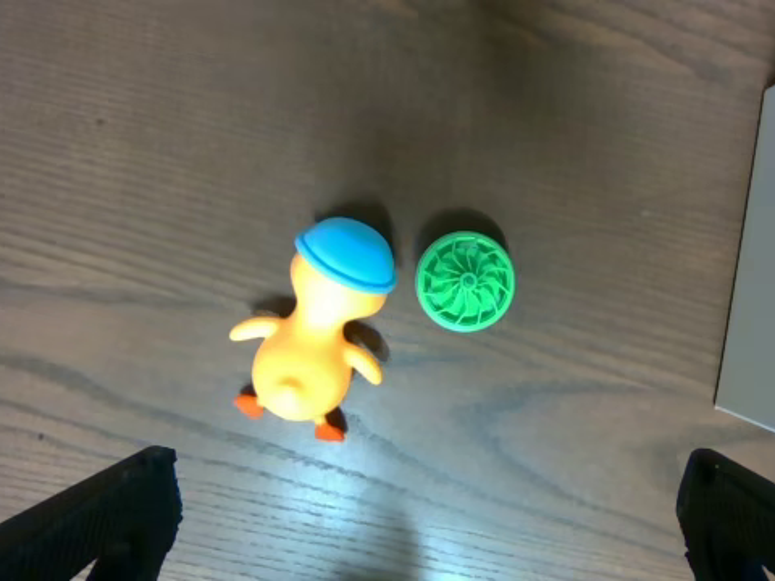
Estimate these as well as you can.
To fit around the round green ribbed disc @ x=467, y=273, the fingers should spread 50 mm.
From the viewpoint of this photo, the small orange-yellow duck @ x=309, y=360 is 253 mm away.
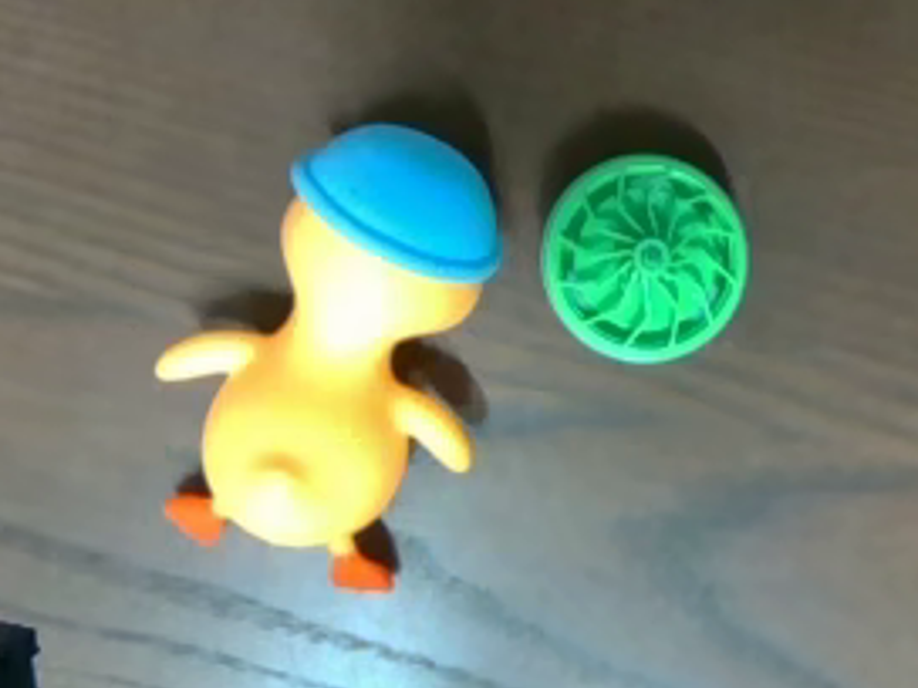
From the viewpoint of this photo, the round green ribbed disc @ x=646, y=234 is 271 mm away.
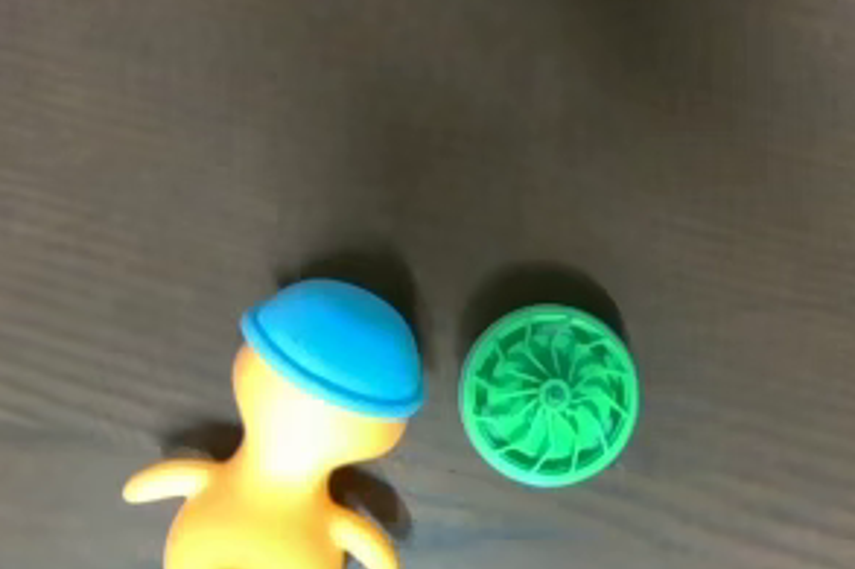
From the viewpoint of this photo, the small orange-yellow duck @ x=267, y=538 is 253 mm away.
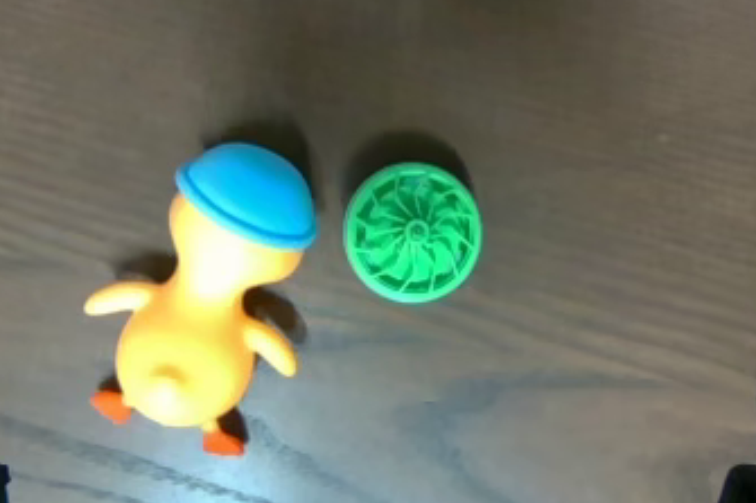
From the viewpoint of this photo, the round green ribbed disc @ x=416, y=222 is 270 mm away.
